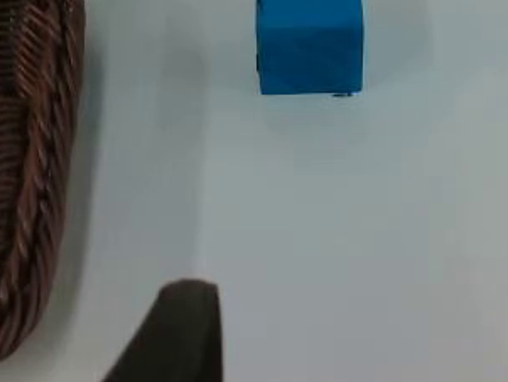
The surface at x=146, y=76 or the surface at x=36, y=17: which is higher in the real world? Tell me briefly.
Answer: The one that's higher is the surface at x=36, y=17.
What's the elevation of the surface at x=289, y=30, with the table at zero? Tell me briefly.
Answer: The surface at x=289, y=30 is 45 millimeters above the table.
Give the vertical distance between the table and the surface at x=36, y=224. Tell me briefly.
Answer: Measured up from the table, the surface at x=36, y=224 is at 63 millimeters.
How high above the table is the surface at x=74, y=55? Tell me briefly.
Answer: Measured up from the table, the surface at x=74, y=55 is at 63 millimeters.
